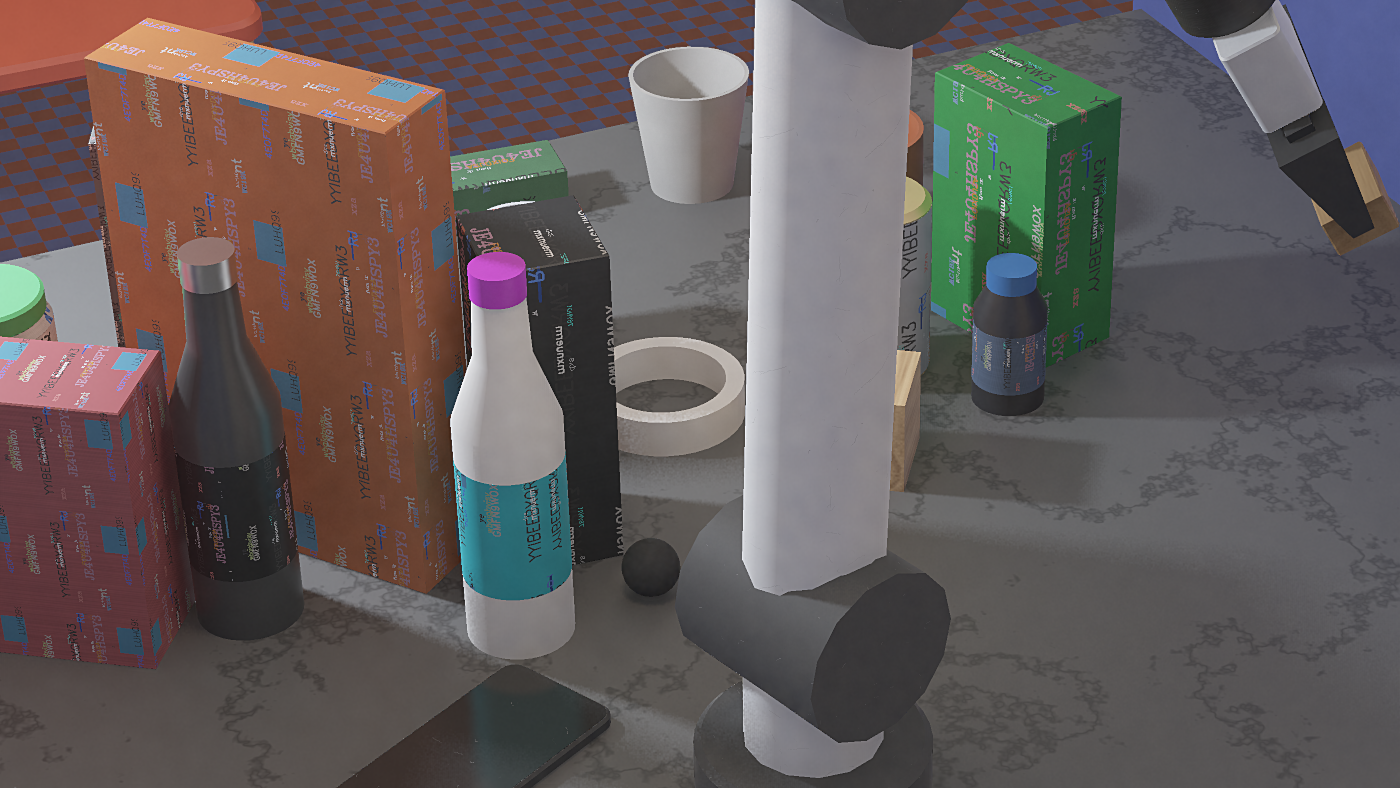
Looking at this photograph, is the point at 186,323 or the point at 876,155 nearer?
the point at 876,155

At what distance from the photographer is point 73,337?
6.592ft

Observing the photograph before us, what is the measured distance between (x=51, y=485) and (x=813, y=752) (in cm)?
43.2

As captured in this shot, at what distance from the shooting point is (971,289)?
1.968 m

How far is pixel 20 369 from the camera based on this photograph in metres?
1.659

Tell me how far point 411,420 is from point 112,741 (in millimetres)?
234

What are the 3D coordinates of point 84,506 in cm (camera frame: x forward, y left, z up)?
(165.7, 32.6, -6.0)

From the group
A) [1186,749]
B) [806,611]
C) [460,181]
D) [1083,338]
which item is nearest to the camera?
[806,611]

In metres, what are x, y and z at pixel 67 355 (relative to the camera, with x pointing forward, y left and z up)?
(1.670, 0.338, 0.021)

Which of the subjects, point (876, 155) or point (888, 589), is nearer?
point (876, 155)

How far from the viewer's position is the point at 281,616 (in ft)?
5.680

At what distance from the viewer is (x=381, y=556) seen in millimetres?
1765

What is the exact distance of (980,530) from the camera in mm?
1802

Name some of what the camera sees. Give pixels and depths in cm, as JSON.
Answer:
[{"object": "bottle", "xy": [510, 476], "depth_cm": 164.4}, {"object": "ball", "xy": [650, 567], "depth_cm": 173.4}]

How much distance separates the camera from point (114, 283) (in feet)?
6.052

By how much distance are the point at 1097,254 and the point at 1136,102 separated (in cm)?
34.5

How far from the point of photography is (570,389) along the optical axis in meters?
1.720

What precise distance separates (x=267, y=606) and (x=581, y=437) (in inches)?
7.74
